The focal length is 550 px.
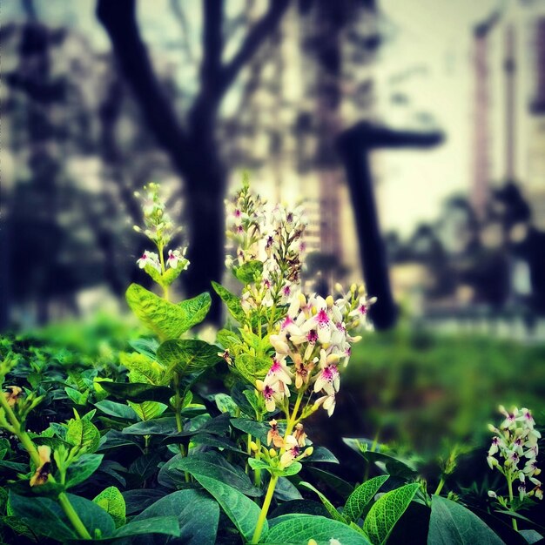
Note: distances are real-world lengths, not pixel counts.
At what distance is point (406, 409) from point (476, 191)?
7.79ft

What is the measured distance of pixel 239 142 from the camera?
552 cm

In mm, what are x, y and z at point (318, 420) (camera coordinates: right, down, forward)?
(112, 360, 1344)

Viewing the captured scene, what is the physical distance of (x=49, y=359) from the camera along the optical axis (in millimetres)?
1175

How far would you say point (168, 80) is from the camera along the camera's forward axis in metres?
5.37

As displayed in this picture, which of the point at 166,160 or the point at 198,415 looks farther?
the point at 166,160

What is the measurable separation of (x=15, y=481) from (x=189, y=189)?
457 centimetres

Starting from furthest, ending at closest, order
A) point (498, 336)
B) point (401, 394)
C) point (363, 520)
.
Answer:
point (498, 336) → point (401, 394) → point (363, 520)

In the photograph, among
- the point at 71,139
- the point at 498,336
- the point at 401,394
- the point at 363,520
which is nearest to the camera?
the point at 363,520

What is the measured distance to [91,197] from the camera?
18.2ft

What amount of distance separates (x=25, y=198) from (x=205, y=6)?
8.62 feet

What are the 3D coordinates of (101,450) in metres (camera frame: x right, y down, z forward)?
(-0.26, 0.27, 0.84)

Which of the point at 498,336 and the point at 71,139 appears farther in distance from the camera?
the point at 71,139

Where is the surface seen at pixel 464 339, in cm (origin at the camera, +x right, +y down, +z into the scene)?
(166, 58, 475)

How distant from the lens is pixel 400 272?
5242 mm

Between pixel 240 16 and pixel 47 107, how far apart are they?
219 cm

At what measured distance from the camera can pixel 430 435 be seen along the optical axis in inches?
131

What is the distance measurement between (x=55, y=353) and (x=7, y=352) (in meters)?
0.16

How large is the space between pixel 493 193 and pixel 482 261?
0.66 metres

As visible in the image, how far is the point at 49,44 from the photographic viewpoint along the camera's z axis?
5723mm

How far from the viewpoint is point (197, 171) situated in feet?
16.5

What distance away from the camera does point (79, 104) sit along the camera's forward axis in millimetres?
5734

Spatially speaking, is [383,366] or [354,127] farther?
[354,127]
